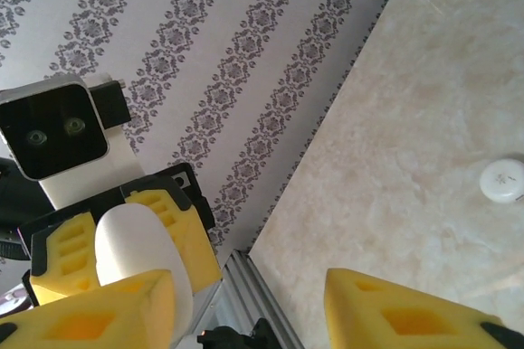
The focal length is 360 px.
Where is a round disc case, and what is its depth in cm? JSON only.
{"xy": [506, 179], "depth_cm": 37.5}
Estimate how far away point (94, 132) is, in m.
0.18
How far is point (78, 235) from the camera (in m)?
0.15
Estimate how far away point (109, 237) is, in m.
0.11
